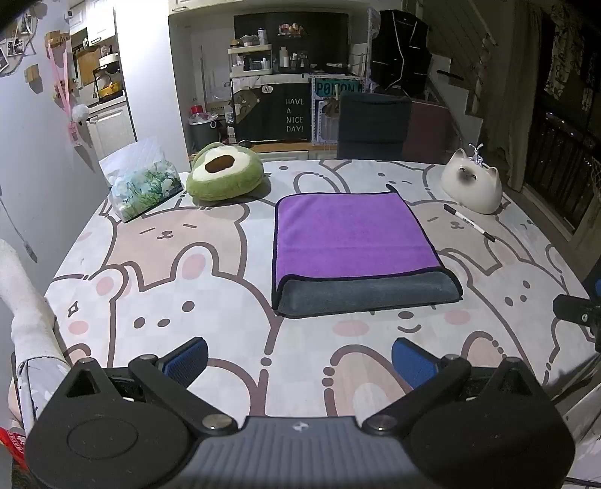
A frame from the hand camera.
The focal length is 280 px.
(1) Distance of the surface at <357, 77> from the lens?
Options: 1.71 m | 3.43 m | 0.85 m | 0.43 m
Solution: 1.71 m
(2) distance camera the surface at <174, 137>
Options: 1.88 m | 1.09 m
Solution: 1.88 m
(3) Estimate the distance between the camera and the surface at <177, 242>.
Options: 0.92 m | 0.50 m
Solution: 0.50 m
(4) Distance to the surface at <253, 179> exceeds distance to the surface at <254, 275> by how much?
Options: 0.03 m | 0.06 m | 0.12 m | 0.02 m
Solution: 0.12 m
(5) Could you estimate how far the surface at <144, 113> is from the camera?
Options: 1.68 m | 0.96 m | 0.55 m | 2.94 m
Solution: 1.68 m
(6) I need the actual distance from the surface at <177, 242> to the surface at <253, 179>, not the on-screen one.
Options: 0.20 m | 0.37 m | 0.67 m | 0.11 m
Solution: 0.20 m
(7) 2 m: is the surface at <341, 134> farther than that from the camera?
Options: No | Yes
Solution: No
